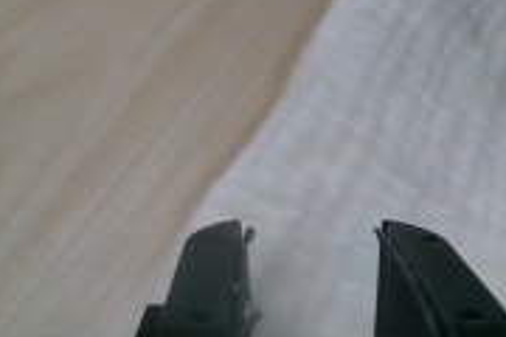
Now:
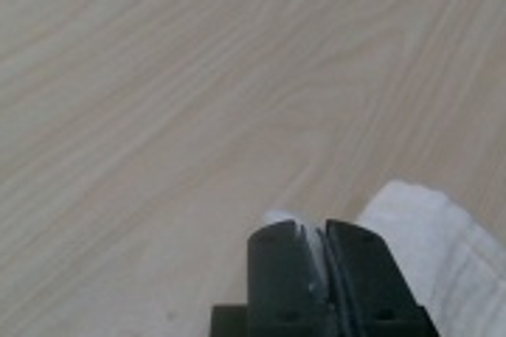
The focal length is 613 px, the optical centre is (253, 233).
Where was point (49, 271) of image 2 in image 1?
out of view
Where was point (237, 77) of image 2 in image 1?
out of view
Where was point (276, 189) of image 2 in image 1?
out of view
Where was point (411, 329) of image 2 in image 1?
on the gripper
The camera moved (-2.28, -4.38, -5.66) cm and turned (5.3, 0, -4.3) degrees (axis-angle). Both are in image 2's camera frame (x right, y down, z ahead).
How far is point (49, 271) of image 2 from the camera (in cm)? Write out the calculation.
Match in image 1: out of view, so can't triangulate
Depth by eye ≈ 21.6 cm
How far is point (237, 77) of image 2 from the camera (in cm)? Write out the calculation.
Match in image 1: out of view, so can't triangulate
Depth by eye ≈ 29.7 cm
